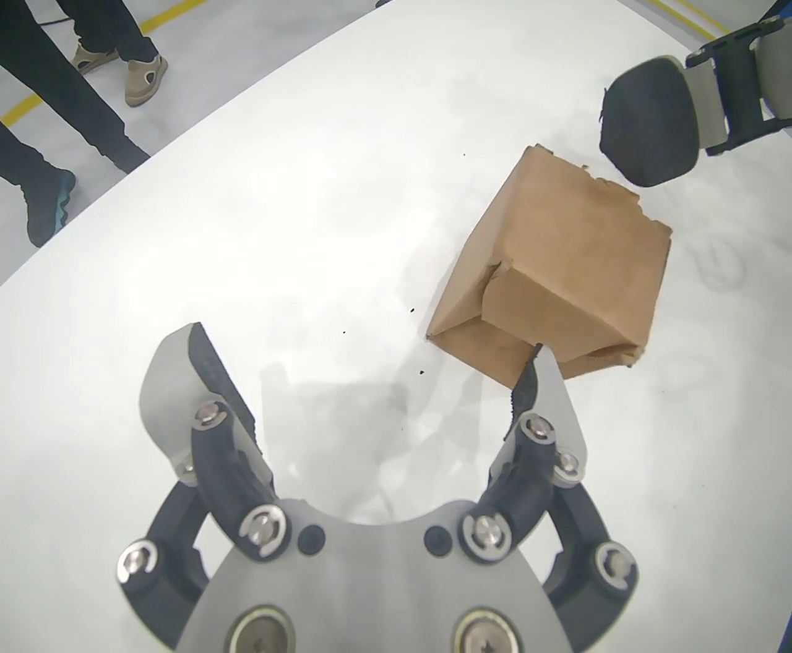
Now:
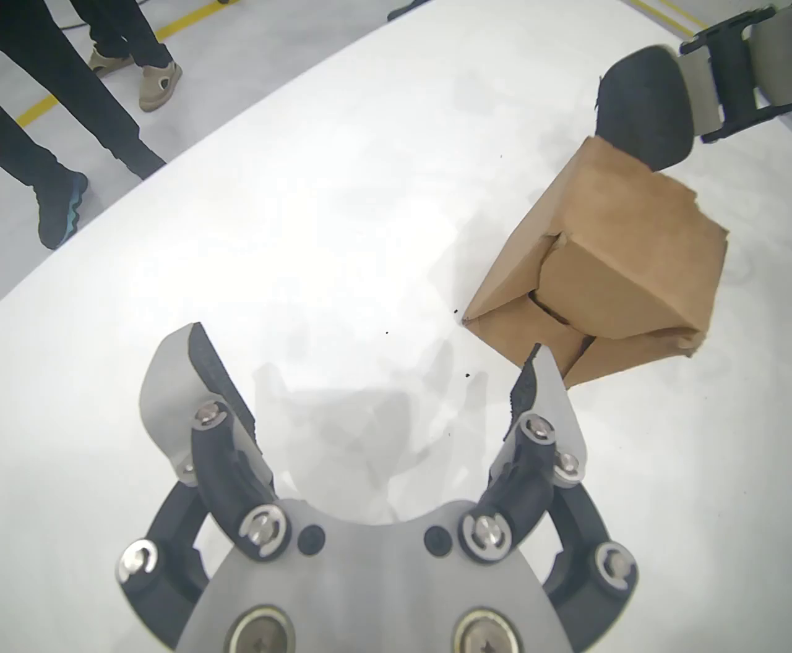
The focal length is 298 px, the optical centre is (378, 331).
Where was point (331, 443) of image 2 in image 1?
[312, 444]
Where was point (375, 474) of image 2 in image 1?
[354, 472]
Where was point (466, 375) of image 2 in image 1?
[442, 375]
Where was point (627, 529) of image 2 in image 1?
hidden
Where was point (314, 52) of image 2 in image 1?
[301, 43]
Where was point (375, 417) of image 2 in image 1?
[354, 418]
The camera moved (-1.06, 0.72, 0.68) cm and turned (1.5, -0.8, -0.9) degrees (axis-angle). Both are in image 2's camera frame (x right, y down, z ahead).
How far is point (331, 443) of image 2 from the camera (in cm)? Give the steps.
Same point in image 1: (312, 444)
Lens distortion: small
Corrected for the turn = (312, 444) rotated by (-1.5, 0.8, 0.9) degrees = (314, 452)
Shift in x = 314 − 331 = -17 px
Pixels from centre = 314 − 378 = -64 px
Depth = (focal length × move right − pixels from centre × move ahead) ÷ shift = (298 × (-1.06) − (-64) × 0.68) ÷ (-17) = (-315.88 − (-43.52)) ÷ (-17) = -272.36 ÷ (-17) = 16.0 cm
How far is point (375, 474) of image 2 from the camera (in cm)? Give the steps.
Same point in image 1: (354, 472)
Lens distortion: small
Corrected for the turn = (354, 472) rotated by (-1.5, 0.8, 0.9) degrees = (356, 481)
Shift in x = 356 − 375 = -19 px
Pixels from centre = 356 − 378 = -22 px
Depth = (focal length × move right − pixels from centre × move ahead) ÷ shift = (298 × (-1.06) − (-22) × 0.68) ÷ (-19) = (-315.88 − (-14.96)) ÷ (-19) = -300.92 ÷ (-19) = 15.8 cm
